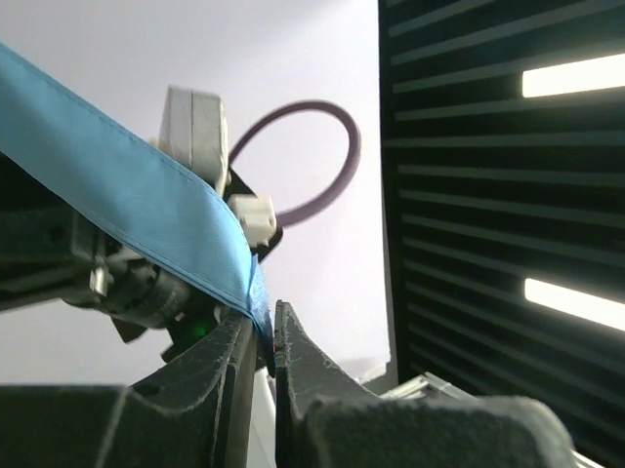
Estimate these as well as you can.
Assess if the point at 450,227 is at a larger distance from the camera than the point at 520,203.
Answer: yes
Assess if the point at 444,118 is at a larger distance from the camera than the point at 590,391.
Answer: yes
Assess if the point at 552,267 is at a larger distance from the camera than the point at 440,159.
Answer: no
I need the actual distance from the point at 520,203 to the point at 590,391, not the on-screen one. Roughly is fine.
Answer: 0.9 m
